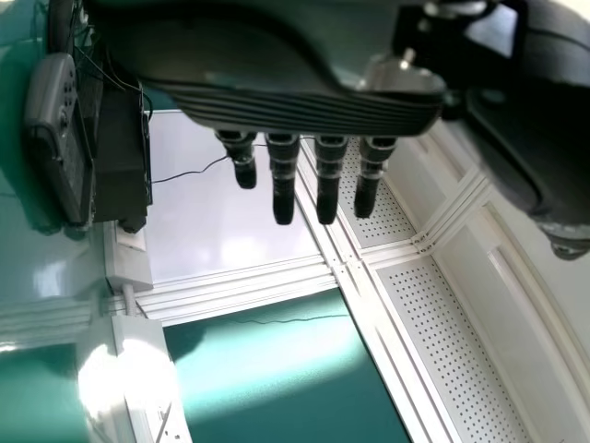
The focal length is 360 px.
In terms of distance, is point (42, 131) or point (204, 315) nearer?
point (42, 131)

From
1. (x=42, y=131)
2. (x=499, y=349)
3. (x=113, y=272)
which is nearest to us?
(x=42, y=131)

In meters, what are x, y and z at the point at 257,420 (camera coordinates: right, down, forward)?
(-0.092, 0.413, 0.649)

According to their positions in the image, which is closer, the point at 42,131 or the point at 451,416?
the point at 42,131

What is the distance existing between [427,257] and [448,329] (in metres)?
0.24

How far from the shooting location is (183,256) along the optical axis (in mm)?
845

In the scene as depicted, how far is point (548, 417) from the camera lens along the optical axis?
741 millimetres

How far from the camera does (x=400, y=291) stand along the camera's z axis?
96.6 centimetres

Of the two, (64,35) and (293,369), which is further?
(293,369)

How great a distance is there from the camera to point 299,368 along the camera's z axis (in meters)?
0.75

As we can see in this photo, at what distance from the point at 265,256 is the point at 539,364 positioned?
779 millimetres

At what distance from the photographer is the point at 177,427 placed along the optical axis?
53.0cm

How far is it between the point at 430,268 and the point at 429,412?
44.7 centimetres

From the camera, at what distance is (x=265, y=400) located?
0.68 meters

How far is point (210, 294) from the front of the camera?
79.7 centimetres

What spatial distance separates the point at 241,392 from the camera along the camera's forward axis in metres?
0.68

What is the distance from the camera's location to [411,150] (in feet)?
3.63

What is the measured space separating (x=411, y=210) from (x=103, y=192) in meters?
0.95

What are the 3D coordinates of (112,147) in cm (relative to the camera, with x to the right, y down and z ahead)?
(-27.8, -9.8, 47.5)

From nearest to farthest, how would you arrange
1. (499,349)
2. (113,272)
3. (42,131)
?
(42,131) < (113,272) < (499,349)

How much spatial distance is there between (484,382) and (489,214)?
0.46m

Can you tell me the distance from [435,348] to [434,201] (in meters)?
0.44

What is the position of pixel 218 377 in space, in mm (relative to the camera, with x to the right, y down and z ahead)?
(-173, 335, 682)
